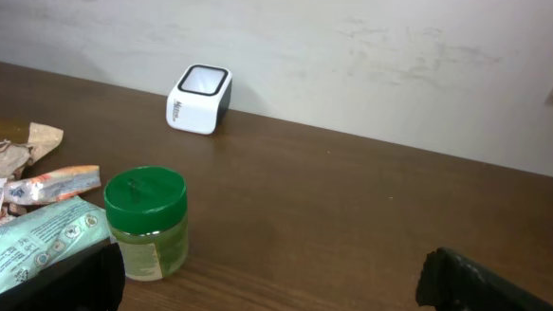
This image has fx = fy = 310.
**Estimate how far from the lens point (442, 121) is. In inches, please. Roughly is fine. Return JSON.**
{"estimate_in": 23}

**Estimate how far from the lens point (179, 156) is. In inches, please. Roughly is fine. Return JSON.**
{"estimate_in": 18}

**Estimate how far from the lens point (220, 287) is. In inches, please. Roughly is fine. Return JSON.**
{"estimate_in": 11}

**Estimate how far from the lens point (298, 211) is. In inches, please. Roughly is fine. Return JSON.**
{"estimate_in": 16}

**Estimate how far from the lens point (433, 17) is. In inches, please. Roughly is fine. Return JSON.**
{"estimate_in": 20}

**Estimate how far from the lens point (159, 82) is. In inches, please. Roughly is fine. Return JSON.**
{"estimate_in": 26}

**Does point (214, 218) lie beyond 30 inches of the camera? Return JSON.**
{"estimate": false}

